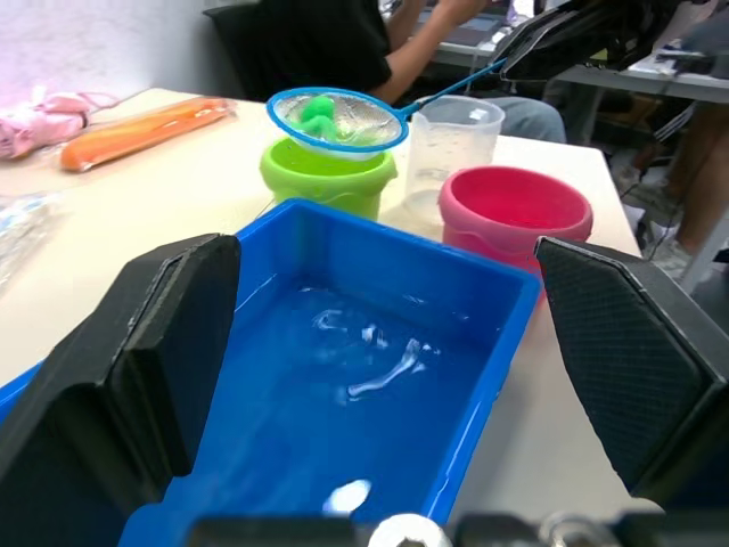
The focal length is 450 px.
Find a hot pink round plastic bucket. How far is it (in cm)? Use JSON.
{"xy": [502, 228], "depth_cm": 28.9}
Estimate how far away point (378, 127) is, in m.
0.396
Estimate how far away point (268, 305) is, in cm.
32.9
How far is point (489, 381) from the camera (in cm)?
21.2
